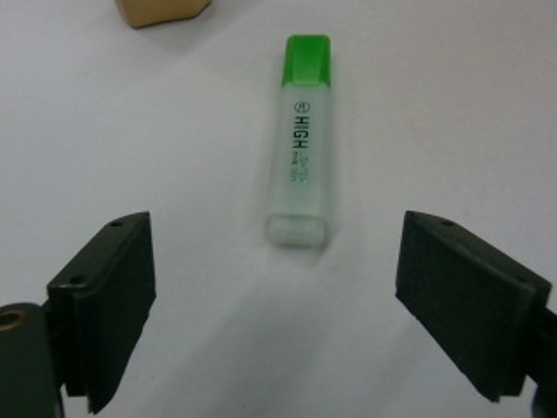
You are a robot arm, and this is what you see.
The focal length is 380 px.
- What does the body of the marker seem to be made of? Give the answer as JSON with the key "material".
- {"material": "plastic"}
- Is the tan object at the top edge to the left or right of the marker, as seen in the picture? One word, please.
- Left
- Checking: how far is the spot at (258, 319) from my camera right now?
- approximately 14.2cm
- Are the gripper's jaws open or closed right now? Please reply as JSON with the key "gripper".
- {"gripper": "open"}
